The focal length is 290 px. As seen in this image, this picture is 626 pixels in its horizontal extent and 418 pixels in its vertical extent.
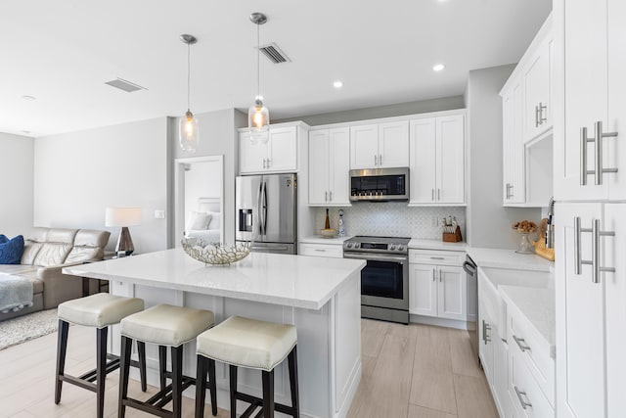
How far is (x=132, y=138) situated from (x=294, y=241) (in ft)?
11.1

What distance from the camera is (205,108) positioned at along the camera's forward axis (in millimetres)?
4301

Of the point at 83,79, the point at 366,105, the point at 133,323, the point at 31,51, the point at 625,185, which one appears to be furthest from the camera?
the point at 366,105

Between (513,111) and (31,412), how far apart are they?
436cm

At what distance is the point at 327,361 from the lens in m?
1.73

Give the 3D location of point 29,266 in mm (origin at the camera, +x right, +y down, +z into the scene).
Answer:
(-4408, 898, 4590)

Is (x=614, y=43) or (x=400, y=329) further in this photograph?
(x=400, y=329)

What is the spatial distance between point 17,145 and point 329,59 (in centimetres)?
646

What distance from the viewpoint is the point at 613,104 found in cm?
73

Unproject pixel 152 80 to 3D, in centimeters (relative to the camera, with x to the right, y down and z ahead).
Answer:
(-184, -147, 338)

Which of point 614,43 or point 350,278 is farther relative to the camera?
point 350,278

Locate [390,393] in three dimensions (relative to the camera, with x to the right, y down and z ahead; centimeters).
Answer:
(57, 135, 216)

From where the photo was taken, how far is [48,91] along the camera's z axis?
365 centimetres

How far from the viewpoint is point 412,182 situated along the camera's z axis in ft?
12.1

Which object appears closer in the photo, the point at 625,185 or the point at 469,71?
the point at 625,185

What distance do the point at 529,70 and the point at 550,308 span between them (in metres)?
1.78

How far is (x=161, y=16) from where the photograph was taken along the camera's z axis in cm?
225

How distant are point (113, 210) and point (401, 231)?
4.09 meters

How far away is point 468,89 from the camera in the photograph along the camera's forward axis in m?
3.29

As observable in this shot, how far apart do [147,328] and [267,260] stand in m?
0.91

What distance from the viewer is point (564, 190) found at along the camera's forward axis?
98 centimetres

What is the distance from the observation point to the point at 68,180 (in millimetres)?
5590

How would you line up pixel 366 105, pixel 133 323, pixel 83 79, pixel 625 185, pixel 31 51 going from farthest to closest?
pixel 366 105 → pixel 83 79 → pixel 31 51 → pixel 133 323 → pixel 625 185
